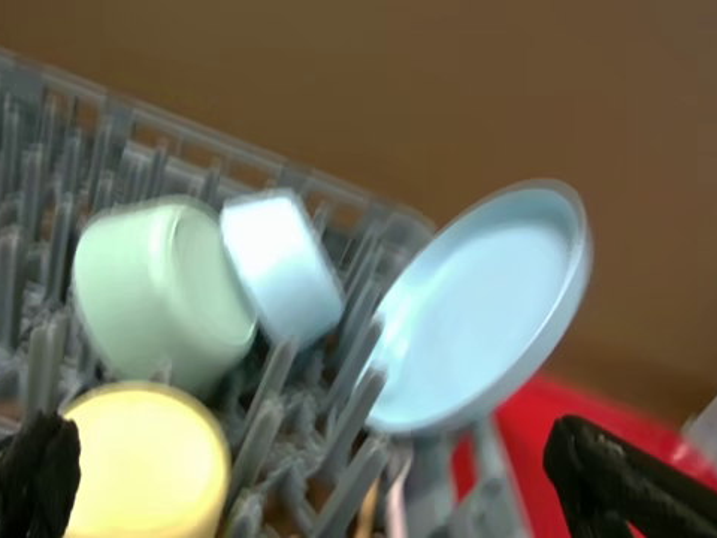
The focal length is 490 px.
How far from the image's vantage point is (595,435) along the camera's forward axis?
8.5 cm

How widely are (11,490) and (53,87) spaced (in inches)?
20.28

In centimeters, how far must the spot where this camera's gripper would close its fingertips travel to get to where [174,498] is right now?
6.7

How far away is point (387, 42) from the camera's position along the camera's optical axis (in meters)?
0.537

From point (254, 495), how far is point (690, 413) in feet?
1.941

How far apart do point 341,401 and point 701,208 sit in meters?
0.541

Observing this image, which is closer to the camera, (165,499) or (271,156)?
(165,499)

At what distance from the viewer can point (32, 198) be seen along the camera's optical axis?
33.8 centimetres

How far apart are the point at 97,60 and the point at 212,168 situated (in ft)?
0.797

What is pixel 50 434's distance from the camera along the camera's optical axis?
0.266 feet

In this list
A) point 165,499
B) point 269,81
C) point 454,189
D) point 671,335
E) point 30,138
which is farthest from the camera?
point 671,335

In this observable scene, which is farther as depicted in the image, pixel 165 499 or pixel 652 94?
pixel 652 94

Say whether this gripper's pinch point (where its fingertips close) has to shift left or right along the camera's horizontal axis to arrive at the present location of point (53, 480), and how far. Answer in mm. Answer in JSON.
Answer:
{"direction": "left", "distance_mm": 45}

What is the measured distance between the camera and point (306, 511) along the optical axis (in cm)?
26.5

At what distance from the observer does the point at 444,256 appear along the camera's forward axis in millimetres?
390

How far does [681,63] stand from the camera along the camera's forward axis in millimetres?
552

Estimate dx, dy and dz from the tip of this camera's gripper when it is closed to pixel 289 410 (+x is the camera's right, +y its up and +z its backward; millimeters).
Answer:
(-36, -57, -214)

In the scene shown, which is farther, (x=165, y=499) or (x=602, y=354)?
(x=602, y=354)

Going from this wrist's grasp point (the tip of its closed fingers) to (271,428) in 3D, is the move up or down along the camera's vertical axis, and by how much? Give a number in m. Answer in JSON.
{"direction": "down", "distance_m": 0.037}

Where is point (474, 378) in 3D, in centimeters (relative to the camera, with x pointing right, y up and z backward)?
(6.6, -6.4, -28.8)

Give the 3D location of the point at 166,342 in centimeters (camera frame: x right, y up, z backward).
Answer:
(-10.1, -3.9, -24.6)

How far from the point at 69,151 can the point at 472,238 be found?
0.345 m

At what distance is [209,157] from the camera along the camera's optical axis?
486mm

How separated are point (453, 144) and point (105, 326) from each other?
1.501ft

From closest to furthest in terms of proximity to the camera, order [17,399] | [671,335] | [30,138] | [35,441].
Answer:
[35,441] < [17,399] < [30,138] < [671,335]

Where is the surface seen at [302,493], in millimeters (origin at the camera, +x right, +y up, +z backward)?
(-31, -124, -263)

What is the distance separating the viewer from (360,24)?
1.737 ft
